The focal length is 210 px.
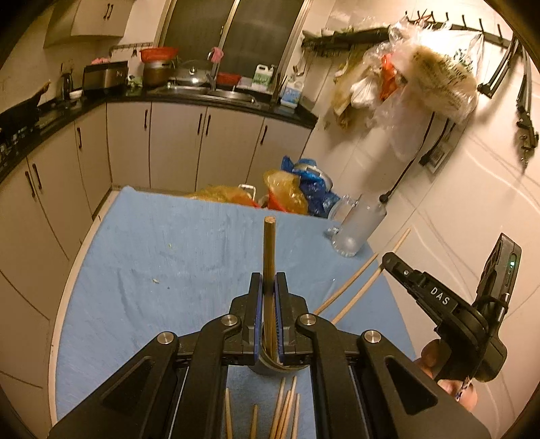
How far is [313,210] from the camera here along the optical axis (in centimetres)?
90.4

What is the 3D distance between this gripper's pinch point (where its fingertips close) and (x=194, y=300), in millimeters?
235

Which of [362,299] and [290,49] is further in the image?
[290,49]

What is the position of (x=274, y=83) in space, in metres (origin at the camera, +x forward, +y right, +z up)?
(1.430, 0.048, 1.174)

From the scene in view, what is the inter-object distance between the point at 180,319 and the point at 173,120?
120.7 cm

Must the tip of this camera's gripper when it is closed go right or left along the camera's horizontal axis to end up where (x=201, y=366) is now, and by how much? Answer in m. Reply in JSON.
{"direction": "left", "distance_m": 0.022}

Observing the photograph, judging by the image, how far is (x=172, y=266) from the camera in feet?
1.116

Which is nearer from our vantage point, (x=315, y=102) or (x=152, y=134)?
(x=152, y=134)

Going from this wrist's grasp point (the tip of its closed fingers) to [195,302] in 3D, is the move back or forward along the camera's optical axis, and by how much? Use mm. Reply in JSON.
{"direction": "forward", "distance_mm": 178}

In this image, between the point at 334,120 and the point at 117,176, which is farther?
the point at 117,176

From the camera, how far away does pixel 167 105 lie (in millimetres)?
992

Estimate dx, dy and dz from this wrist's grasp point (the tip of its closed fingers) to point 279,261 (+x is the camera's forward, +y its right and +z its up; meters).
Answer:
(0.299, 0.023, -0.042)

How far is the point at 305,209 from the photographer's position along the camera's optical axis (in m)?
0.886

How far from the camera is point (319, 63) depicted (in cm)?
114.6

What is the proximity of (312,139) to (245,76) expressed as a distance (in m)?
0.872

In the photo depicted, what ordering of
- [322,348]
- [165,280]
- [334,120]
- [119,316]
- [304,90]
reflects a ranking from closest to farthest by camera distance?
1. [322,348]
2. [119,316]
3. [165,280]
4. [334,120]
5. [304,90]

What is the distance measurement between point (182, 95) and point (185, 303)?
4.090 feet

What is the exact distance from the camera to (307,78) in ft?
4.365

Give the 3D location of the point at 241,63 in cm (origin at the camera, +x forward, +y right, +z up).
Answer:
(134.8, -22.9, 135.3)

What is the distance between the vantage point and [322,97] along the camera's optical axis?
3.716 feet

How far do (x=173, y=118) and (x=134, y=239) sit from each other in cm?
103.8

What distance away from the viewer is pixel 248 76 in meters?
1.441

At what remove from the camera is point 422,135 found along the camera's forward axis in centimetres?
46.9

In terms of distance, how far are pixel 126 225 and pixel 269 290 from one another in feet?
1.270

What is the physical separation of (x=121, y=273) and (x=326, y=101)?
1327 millimetres

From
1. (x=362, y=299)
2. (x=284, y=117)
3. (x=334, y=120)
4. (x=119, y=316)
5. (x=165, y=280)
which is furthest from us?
(x=284, y=117)

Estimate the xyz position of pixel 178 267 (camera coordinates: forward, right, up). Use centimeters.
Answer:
(34.2, -16.2, -7.6)
